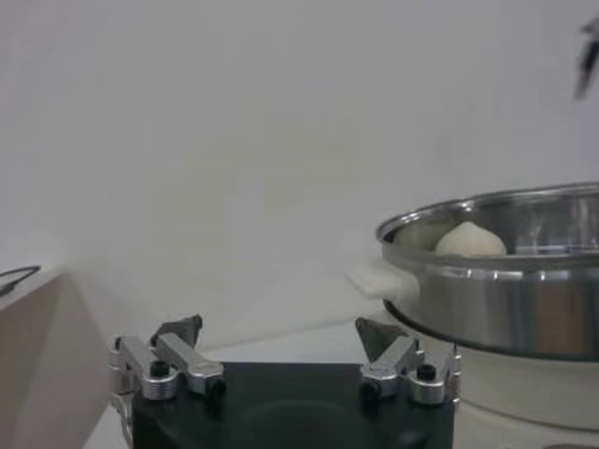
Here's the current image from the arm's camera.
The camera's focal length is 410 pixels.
- estimated depth of pixel [201, 71] (meters): 0.669
- measured depth of pixel [10, 51] (meters): 0.636
- pixel [376, 74] ↔ pixel [319, 85] distance (meters): 0.100
- distance from camera to pixel [0, 229] (meters): 0.671
